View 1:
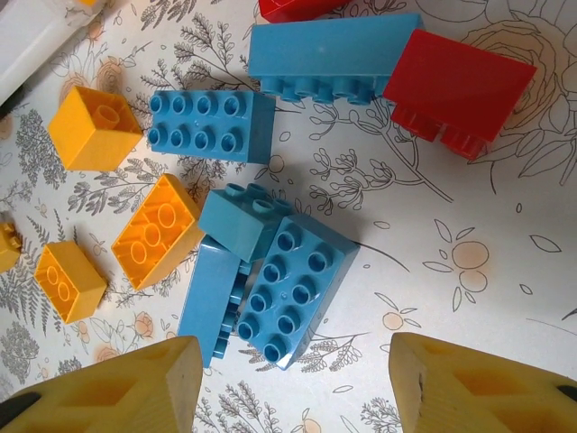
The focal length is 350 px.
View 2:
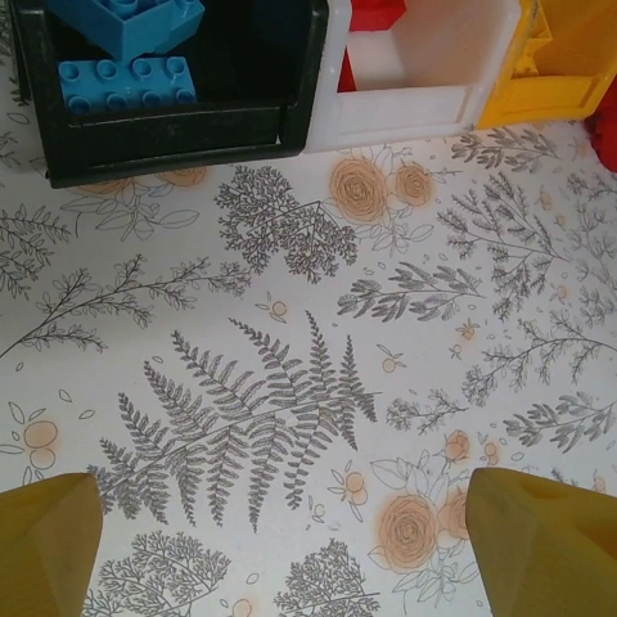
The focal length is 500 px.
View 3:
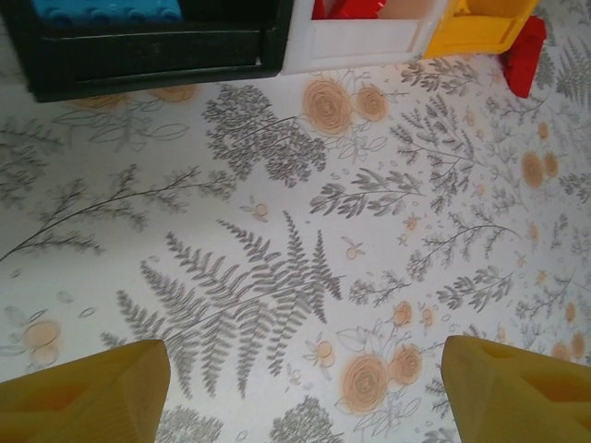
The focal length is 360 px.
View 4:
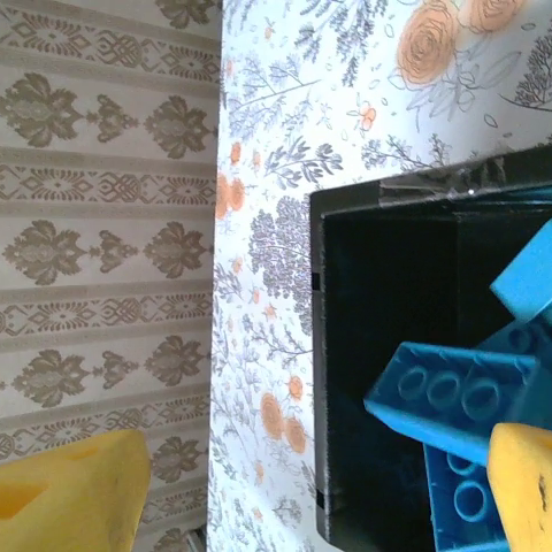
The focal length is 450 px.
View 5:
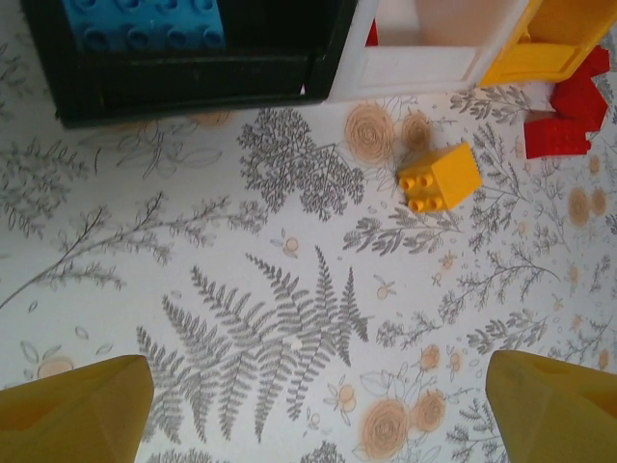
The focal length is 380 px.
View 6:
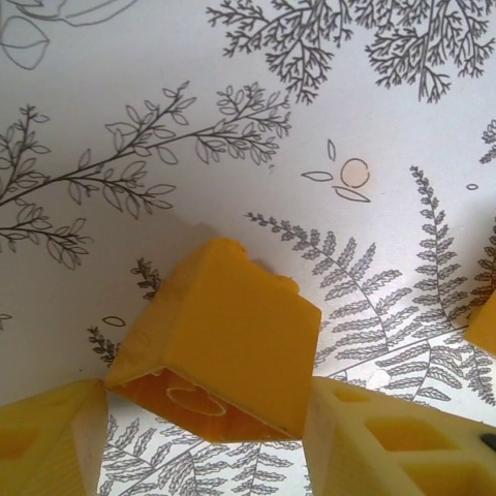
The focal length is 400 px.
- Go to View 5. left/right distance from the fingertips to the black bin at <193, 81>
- left by 0.051 m
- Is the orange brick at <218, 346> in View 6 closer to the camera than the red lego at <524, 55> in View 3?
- yes
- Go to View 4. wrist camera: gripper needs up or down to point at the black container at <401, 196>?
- up
